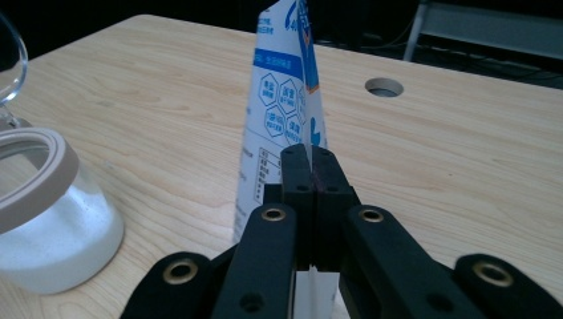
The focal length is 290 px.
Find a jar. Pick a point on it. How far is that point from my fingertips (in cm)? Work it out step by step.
Where the fingertips would meet: at (303, 176), depth ≈ 11.2 cm
Jar: at (61, 222), depth ≈ 17.9 cm
Ahead = object depth - fingertip depth = 17.9 - 11.2 = 6.7 cm
Right of the fingertips ≈ -14.6 cm
Down from the fingertips ≈ 3.3 cm
Distance = sqrt(ahead^2 + right^2 + down^2) = sqrt(6.7^2 + (-14.6)^2 + 3.3^2) = 16.4 cm
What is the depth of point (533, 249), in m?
0.219
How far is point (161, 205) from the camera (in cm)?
26.1
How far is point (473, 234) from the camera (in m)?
0.229
